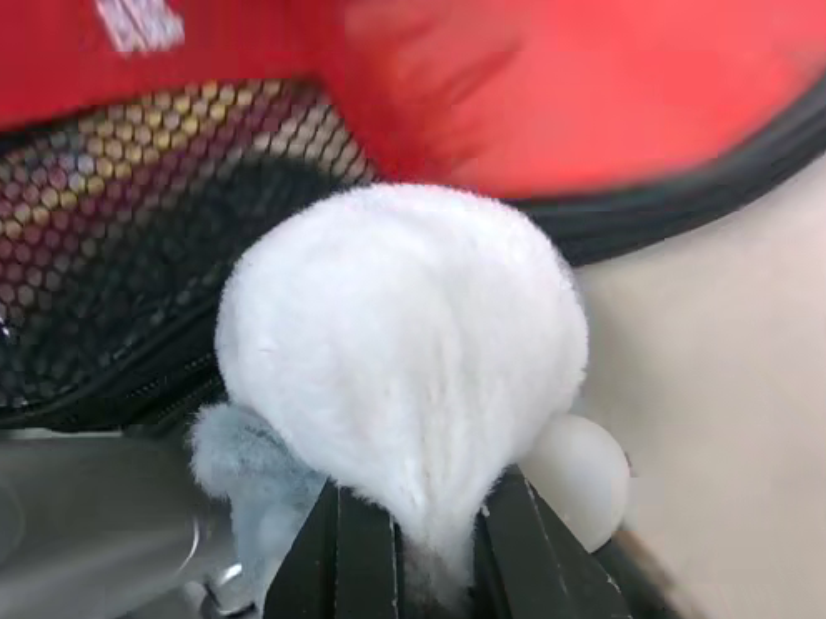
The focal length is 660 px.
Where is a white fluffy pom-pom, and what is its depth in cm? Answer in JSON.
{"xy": [405, 356], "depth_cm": 7.2}
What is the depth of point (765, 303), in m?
0.146
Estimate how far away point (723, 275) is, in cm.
14.7
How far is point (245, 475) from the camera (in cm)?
9.3
